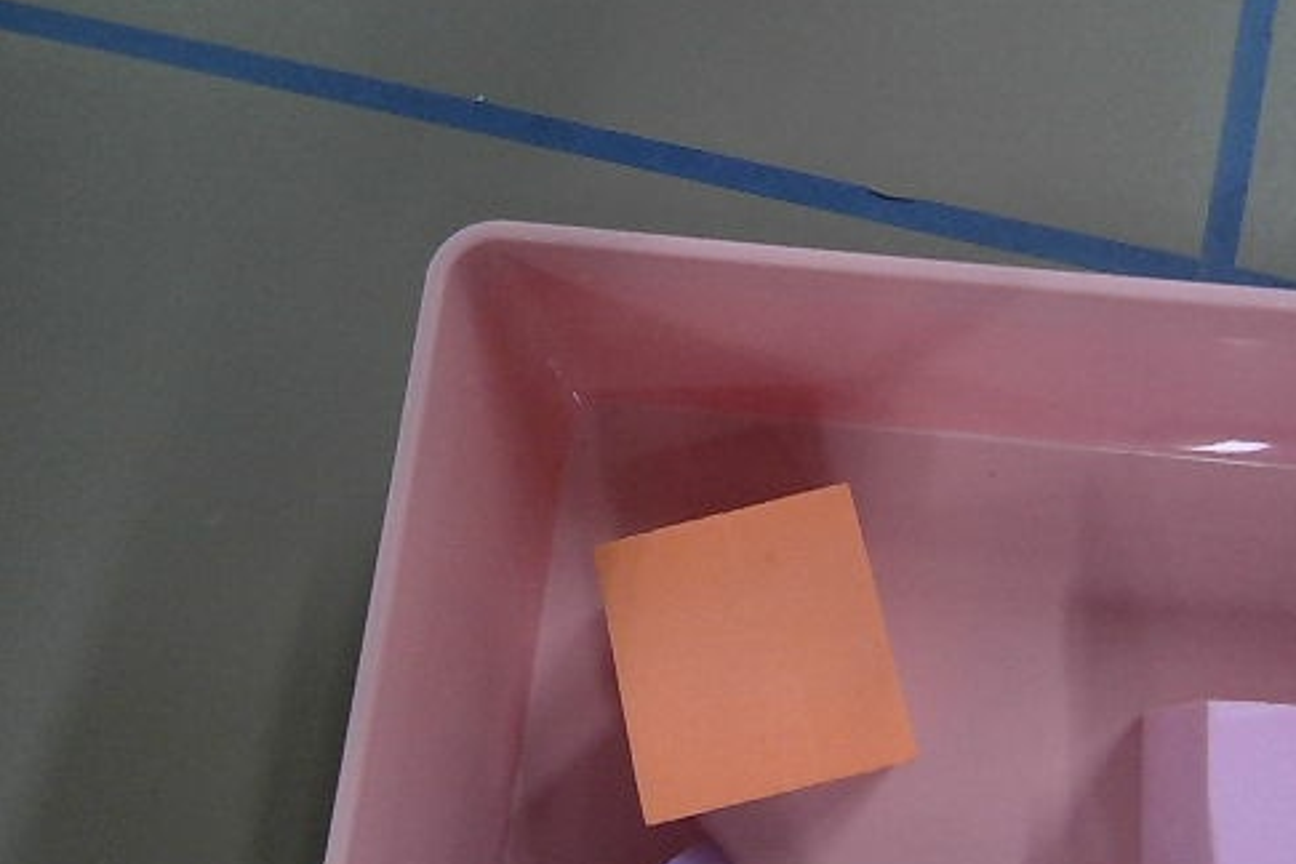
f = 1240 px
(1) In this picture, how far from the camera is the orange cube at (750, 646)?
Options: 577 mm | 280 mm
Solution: 280 mm
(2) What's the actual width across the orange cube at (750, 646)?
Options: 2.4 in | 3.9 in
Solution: 2.4 in
